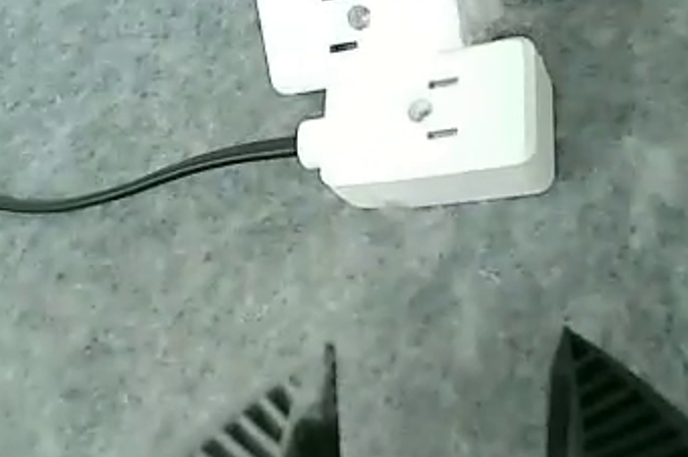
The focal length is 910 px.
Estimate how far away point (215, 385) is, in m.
0.209
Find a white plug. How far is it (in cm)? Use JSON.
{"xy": [450, 126], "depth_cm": 19.4}
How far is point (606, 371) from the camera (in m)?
0.123
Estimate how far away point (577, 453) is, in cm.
10.6
